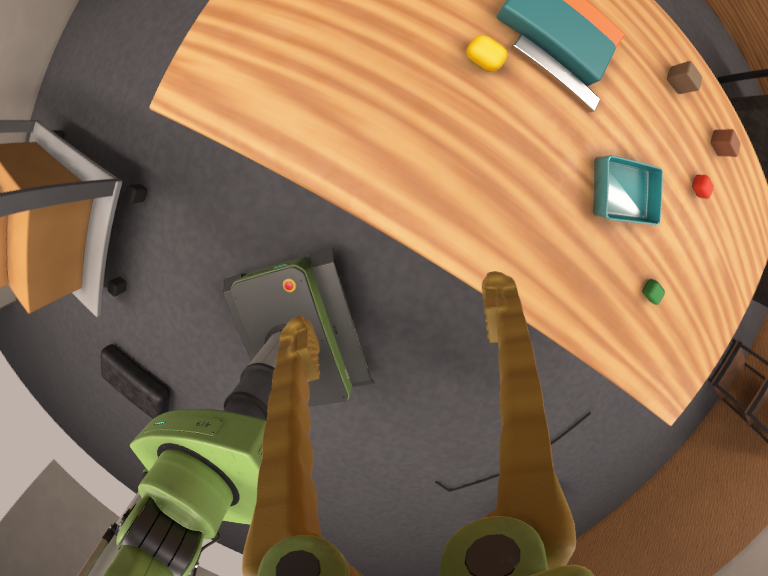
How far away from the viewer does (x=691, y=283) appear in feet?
1.562

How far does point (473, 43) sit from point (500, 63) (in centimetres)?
5.0

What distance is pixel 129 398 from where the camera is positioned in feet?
4.639

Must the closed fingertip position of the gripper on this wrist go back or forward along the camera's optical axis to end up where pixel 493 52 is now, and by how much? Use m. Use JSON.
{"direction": "forward", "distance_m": 0.166}

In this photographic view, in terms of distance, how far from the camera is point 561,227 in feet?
1.509

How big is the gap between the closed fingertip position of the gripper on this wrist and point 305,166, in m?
0.366

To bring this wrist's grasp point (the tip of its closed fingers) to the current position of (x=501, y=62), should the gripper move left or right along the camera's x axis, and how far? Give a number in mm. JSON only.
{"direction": "right", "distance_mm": 167}

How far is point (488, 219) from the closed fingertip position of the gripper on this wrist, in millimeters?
353

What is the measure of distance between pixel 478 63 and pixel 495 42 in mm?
45

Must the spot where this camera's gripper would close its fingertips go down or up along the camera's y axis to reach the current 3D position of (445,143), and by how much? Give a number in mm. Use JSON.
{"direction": "up", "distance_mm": 236}

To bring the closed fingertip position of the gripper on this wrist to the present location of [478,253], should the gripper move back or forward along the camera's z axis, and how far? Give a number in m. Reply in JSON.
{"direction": "forward", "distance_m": 0.308}

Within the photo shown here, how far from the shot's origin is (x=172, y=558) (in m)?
0.270

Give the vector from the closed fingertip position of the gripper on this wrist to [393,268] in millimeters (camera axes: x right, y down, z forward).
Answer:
(31, -95, 1083)

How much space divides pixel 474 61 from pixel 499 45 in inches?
1.92

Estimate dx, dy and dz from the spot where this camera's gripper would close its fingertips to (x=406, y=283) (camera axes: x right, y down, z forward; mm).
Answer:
(86, -34, 1101)

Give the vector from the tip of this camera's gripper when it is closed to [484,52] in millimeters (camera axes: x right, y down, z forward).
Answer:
(139, -360, 168)

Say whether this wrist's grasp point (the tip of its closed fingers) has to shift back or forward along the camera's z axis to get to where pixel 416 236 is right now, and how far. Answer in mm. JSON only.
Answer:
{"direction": "forward", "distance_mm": 303}

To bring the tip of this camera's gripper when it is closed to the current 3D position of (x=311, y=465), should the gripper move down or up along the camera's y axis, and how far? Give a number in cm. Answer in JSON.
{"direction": "down", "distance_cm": 4.1}

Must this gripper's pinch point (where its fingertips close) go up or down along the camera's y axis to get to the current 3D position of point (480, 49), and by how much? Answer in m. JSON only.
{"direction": "up", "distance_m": 0.364}

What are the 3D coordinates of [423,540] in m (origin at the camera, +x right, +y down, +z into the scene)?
(0.334, 2.137, 1.973)
